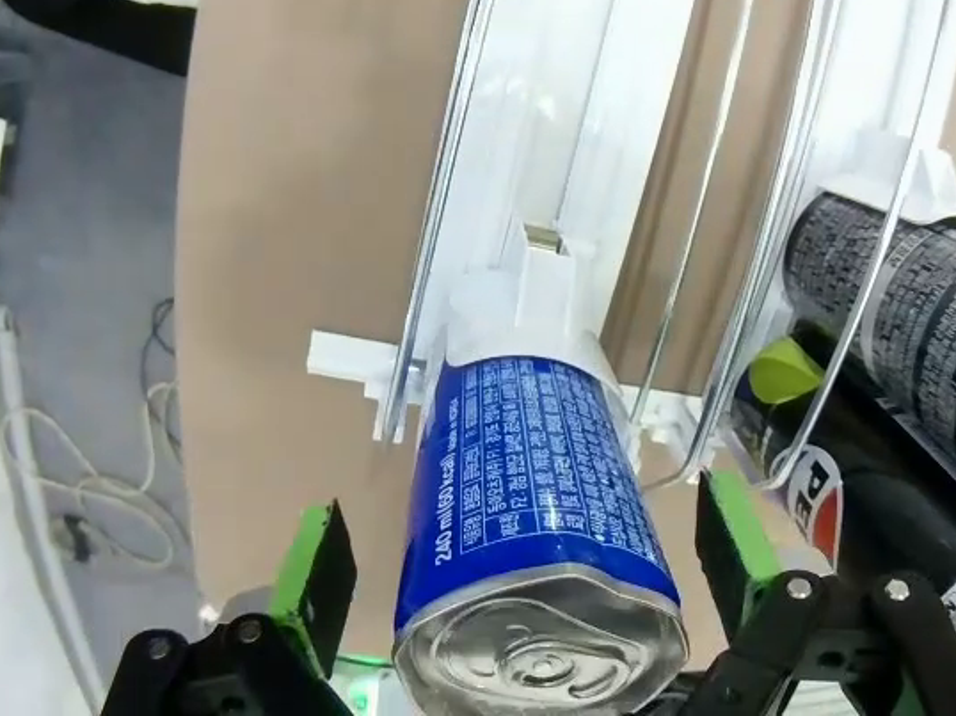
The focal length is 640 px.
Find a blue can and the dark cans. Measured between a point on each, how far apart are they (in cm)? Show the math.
Blue can: pixel (537, 523), depth ≈ 10.4 cm
Dark cans: pixel (919, 331), depth ≈ 13.9 cm
Offset across the image ≈ 10.4 cm
Depth offset = 13.9 - 10.4 = 3.5 cm
Straight-line distance = √(offset across the image² + depth offset²) = √(10.4² + 3.5²) = 11.0 cm
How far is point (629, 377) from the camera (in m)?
0.241
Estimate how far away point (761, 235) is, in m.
0.221
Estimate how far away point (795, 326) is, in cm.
22.8
